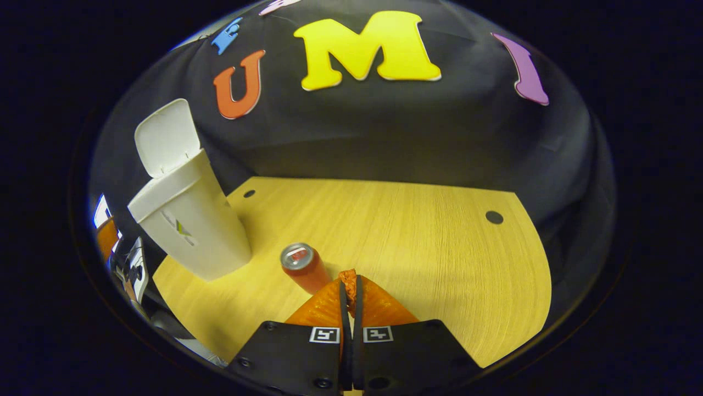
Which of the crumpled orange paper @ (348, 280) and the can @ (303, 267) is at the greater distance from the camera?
the can
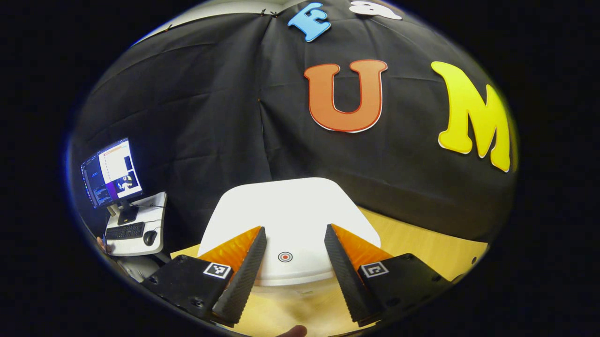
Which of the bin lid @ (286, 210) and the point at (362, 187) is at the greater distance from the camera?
the point at (362, 187)
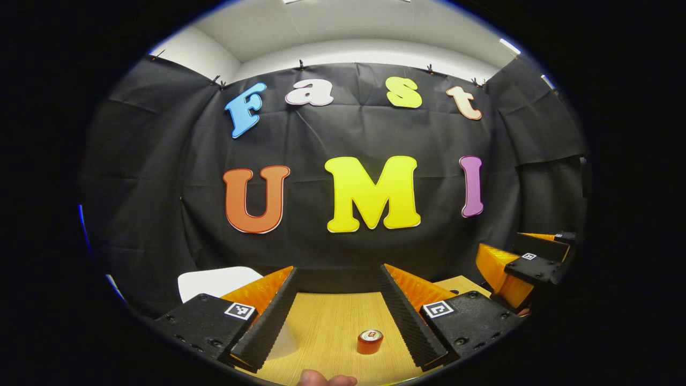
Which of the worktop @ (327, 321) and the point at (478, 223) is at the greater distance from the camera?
the point at (478, 223)
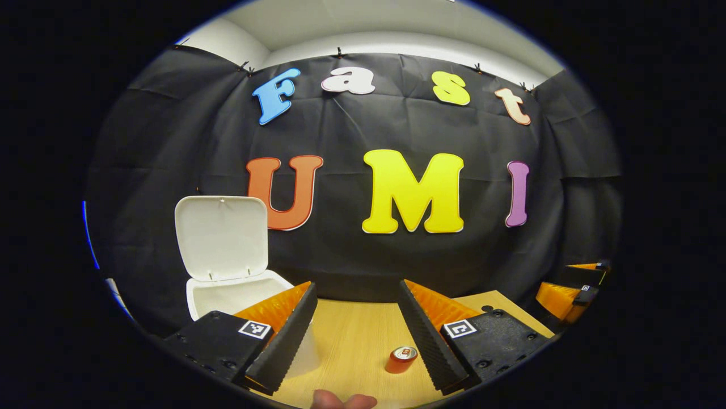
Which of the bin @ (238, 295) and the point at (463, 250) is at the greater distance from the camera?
the point at (463, 250)
